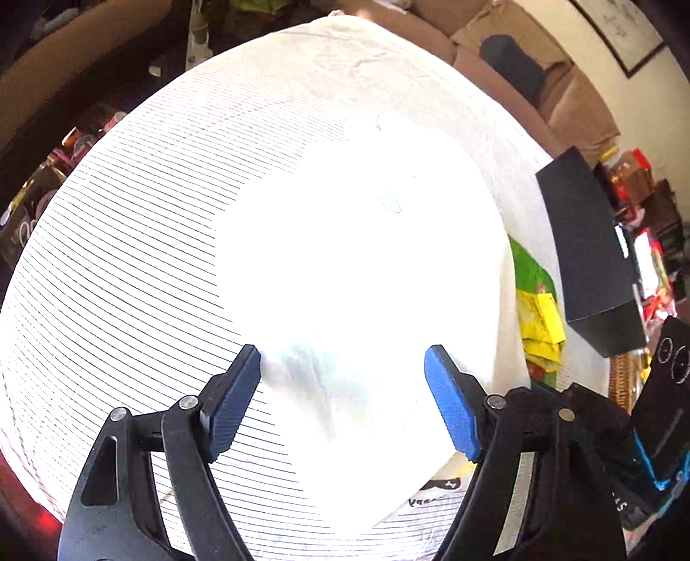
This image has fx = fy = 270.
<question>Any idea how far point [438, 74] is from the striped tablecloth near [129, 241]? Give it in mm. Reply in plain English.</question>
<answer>About 573 millimetres.</answer>
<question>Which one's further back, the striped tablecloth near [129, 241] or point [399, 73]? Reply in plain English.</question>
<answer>Point [399, 73], by depth.</answer>
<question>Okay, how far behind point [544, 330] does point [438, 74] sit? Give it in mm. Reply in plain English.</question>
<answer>198 millimetres, approximately.</answer>
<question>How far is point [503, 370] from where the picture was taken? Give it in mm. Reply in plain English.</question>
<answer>Approximately 126 millimetres.</answer>
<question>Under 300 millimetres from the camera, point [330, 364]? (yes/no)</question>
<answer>Yes</answer>
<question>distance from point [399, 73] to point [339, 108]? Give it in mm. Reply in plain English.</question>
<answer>It comes to 206 millimetres.</answer>
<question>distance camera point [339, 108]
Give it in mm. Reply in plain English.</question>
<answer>Its depth is about 226 millimetres.</answer>
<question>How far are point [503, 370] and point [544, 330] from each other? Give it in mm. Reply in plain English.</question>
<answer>I get 122 millimetres.</answer>
